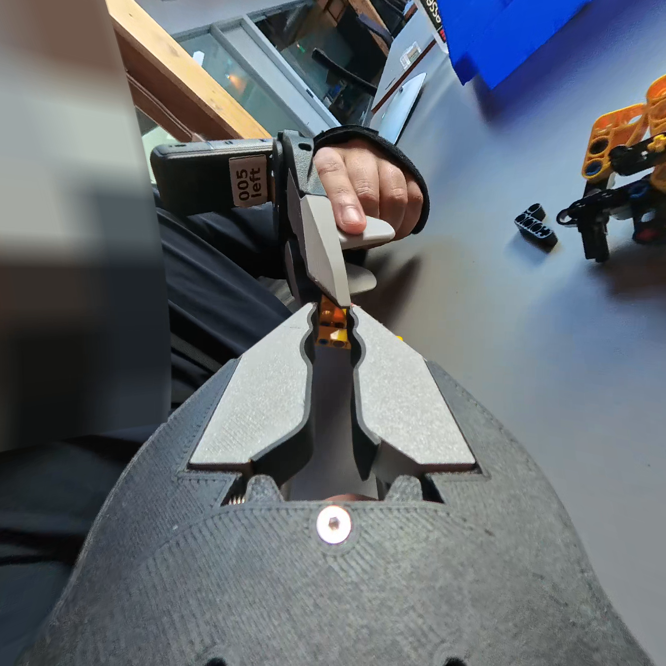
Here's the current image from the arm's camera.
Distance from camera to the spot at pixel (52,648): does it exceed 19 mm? yep
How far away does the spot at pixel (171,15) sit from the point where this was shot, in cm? 292.5 cm
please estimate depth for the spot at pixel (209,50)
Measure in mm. 3409 mm
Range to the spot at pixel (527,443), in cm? 11.6 cm
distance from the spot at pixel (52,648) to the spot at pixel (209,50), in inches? 199.6 in
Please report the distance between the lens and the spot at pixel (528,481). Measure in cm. 6.1 cm
